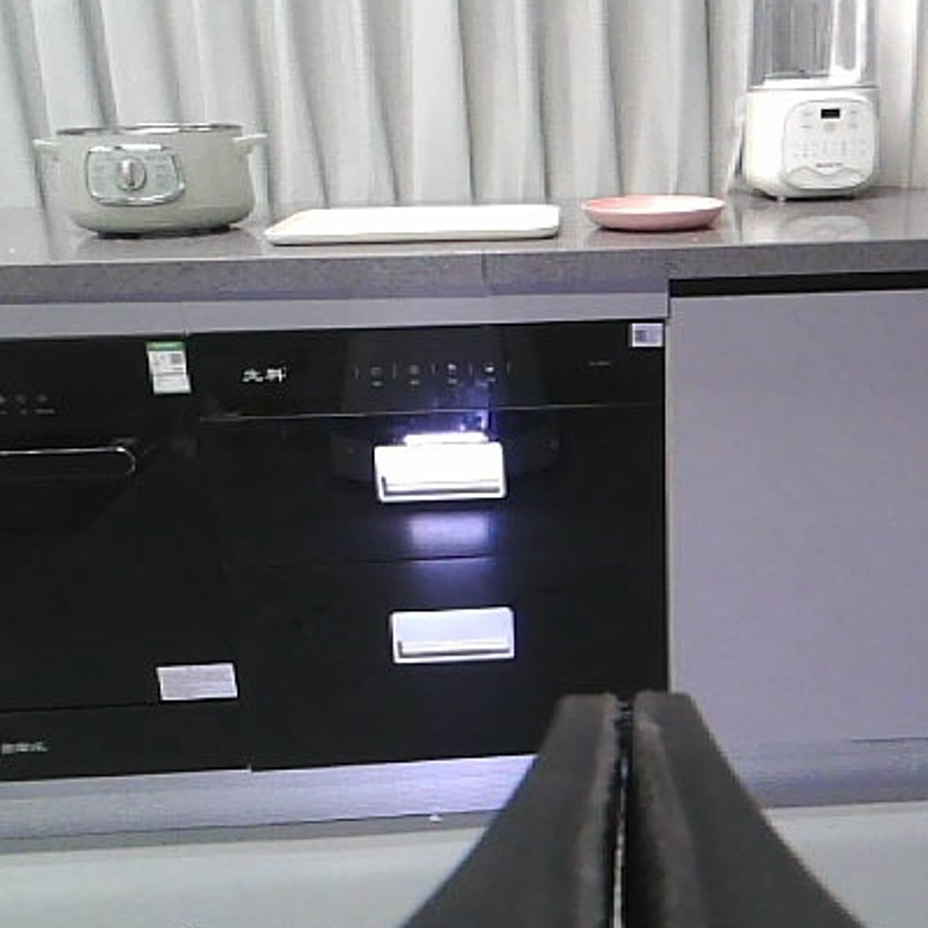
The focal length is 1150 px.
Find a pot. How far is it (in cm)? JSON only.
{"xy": [129, 177], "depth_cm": 148.2}
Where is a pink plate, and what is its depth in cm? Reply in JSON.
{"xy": [631, 212], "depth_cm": 149.9}
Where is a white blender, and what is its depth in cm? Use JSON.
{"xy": [810, 96], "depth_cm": 174.6}
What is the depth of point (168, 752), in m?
1.604
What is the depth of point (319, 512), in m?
1.495
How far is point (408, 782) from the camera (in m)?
1.650
